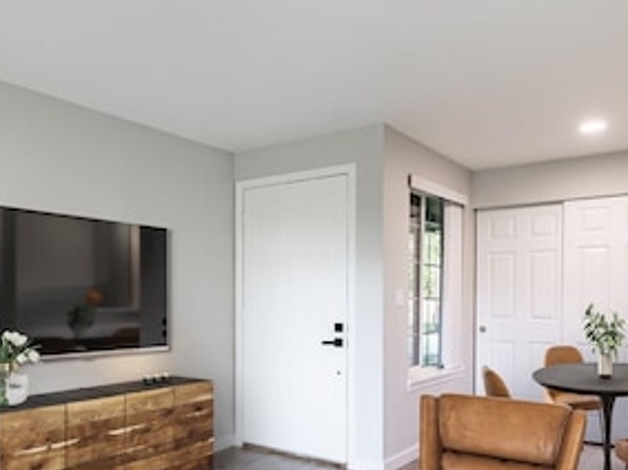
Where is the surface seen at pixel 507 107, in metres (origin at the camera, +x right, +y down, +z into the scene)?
(1.21, -0.80, 4.18)

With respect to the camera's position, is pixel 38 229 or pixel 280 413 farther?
pixel 280 413

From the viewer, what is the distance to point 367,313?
4354 millimetres

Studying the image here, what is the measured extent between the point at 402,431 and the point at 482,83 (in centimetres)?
252

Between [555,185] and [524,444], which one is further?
[555,185]

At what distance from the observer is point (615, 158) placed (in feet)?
18.2

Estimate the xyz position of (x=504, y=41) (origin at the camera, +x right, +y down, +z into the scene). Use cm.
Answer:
(89, -92, 316)

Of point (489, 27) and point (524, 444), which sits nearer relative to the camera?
point (524, 444)

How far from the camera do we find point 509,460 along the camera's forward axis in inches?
94.9

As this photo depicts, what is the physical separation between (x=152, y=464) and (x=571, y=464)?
2.38 m

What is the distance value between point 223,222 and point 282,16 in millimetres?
2390

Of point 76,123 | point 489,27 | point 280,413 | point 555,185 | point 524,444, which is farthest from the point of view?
point 555,185

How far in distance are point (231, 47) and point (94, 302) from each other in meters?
1.81

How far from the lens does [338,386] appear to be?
441cm

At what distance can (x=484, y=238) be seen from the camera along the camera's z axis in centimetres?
607

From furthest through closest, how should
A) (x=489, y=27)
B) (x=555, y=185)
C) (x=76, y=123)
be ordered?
(x=555, y=185), (x=76, y=123), (x=489, y=27)

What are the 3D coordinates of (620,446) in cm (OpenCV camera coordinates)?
(166, 120, 338)

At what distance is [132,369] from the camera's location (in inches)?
154

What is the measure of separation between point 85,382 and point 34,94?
185 centimetres

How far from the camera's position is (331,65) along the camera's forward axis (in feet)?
11.0

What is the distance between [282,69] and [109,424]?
228 cm

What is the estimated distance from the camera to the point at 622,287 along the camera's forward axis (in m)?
5.41

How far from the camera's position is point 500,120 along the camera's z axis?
14.7ft
